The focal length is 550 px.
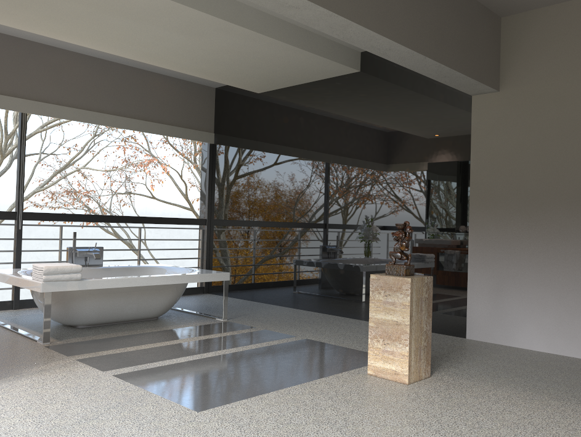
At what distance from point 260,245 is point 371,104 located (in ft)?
7.86

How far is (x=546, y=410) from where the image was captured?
10.3 ft

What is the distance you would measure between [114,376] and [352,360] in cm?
173

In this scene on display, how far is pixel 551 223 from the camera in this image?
467 cm

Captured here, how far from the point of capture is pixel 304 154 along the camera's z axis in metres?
6.72

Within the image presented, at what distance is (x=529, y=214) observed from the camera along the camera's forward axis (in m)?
4.80

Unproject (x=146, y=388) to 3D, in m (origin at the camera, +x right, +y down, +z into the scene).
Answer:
(-0.88, 1.03, 3.34)

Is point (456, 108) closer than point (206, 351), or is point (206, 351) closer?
point (206, 351)

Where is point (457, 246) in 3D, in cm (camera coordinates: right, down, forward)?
(161, 27, 527)

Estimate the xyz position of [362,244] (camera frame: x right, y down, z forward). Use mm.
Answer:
(800, 284, 6058)

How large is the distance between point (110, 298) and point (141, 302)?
350 millimetres

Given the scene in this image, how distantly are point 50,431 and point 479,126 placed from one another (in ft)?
14.1

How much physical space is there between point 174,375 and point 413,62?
2.90 meters

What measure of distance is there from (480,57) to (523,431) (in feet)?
10.5

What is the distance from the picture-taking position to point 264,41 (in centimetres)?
527

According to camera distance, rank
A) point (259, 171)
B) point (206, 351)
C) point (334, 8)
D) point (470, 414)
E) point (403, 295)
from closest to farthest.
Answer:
1. point (470, 414)
2. point (334, 8)
3. point (403, 295)
4. point (206, 351)
5. point (259, 171)

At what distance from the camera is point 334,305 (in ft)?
20.7

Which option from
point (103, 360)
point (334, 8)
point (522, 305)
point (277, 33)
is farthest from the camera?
point (277, 33)

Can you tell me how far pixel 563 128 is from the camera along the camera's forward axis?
4.62 m

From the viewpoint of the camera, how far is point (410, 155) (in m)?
5.66

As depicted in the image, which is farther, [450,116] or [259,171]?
[259,171]

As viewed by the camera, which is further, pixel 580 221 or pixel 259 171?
pixel 259 171

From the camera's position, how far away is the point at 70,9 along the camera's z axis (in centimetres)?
463
